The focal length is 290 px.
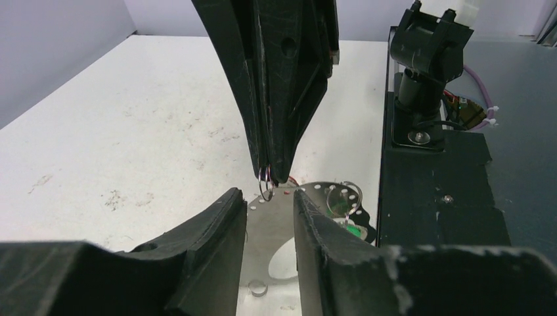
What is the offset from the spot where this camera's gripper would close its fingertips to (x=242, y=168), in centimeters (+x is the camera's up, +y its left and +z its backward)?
(0.7, 4.5, -26.5)

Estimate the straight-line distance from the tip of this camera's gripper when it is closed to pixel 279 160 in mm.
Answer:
26

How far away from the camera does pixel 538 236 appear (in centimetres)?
30.3

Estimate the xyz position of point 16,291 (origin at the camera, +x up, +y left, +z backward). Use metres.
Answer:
(-0.014, 0.028, -0.031)

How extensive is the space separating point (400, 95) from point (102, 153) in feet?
1.620

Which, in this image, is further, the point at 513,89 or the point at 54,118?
the point at 54,118

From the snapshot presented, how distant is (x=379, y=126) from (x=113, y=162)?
16.90 inches

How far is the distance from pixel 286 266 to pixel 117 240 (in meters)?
0.214

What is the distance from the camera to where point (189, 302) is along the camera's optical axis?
6.6cm

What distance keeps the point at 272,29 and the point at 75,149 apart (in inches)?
19.20

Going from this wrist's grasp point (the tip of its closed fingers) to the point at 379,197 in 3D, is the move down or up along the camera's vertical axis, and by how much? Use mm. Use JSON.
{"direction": "down", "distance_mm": 29}

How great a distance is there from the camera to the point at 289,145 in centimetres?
17.0

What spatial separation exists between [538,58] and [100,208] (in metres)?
0.802

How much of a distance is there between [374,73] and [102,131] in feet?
1.711

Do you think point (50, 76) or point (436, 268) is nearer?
point (436, 268)

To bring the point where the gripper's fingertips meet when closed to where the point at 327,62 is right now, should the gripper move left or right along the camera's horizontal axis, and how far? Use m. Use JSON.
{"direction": "right", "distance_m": 0.037}

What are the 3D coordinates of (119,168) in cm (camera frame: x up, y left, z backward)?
(-1.0, 24.5, -44.0)

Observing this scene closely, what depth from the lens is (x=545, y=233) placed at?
305 millimetres

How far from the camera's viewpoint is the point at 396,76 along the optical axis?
532mm

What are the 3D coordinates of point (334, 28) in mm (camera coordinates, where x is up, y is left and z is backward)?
(85, -37, -182)

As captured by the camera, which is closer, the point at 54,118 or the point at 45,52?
the point at 54,118

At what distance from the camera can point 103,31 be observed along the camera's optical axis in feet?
2.529

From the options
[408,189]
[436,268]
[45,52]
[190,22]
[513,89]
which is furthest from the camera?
[190,22]

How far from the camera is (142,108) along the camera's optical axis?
54.9cm

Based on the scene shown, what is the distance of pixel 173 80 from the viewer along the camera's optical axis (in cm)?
61.3

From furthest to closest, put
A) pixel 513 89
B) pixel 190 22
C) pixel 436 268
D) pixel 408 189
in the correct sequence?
pixel 190 22
pixel 513 89
pixel 408 189
pixel 436 268

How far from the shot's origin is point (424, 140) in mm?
408
